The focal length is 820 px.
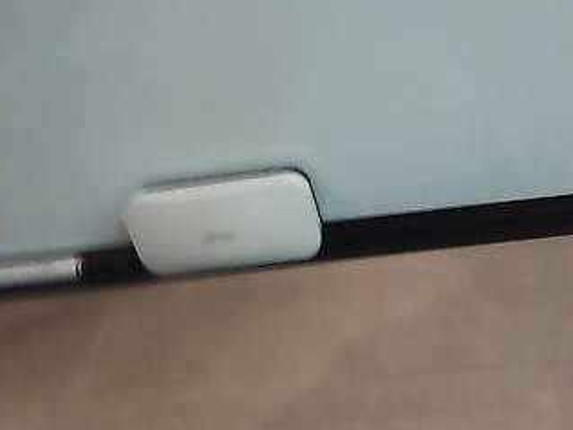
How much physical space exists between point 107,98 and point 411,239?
21.9 cm

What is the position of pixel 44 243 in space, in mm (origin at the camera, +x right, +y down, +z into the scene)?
(-175, 19, 636)

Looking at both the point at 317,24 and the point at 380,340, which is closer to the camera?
the point at 317,24

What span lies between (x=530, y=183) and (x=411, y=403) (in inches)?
36.16

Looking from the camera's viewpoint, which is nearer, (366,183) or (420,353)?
(366,183)

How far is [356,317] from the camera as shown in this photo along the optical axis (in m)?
1.605

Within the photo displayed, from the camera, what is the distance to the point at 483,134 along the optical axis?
1.660 feet

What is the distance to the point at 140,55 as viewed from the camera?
0.530 m

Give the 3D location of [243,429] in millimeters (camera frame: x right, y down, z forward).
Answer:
(-70, 361, 1451)

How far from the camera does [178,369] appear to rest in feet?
5.382

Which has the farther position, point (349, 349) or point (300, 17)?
point (349, 349)

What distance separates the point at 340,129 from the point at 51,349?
1441 mm

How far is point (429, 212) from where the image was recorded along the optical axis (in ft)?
1.786

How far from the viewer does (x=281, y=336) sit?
5.325ft

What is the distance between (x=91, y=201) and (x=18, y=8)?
0.143 metres

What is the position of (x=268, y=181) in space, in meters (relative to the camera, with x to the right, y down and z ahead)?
(-0.012, -0.022, 0.543)

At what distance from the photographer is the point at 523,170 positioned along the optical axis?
0.514 m

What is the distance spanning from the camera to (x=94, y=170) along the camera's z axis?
58.9 centimetres

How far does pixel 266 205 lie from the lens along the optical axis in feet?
1.784

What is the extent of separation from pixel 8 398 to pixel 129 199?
1268 millimetres

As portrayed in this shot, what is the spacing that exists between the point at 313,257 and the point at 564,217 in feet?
0.560
